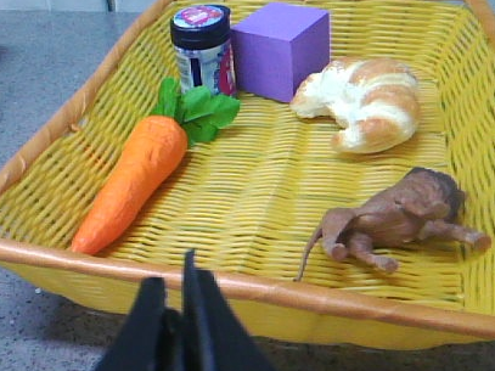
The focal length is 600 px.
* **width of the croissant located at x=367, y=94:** 9.7 cm
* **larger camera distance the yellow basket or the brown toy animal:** the yellow basket
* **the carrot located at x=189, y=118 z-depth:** 46.3 cm
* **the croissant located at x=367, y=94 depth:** 43.5 cm
